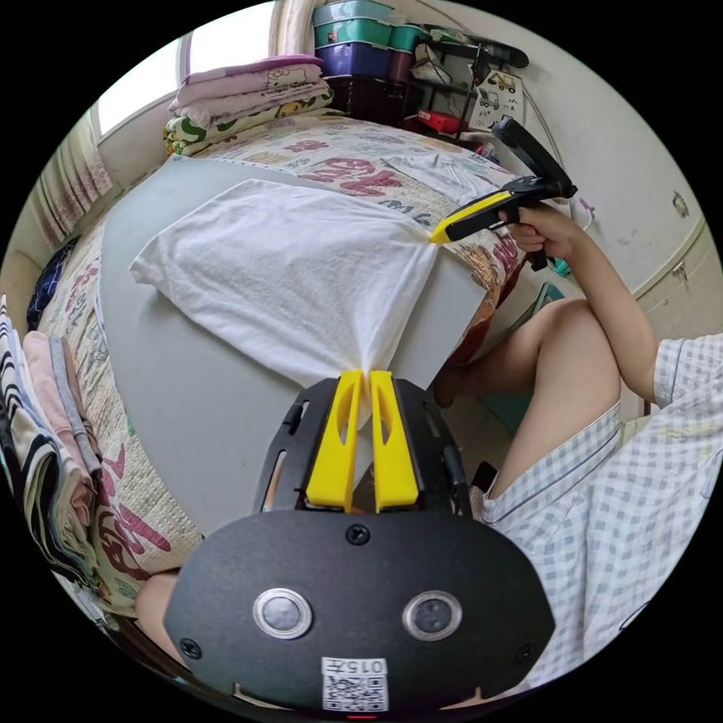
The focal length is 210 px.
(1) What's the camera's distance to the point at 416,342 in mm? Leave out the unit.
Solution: 225
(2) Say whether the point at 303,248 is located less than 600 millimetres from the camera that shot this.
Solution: yes
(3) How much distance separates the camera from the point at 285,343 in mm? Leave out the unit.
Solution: 194
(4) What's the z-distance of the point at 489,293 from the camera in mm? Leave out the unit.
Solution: 329
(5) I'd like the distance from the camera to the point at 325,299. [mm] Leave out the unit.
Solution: 207
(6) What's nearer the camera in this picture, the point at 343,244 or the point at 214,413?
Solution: point at 214,413
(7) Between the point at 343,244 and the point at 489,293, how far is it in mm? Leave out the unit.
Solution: 273
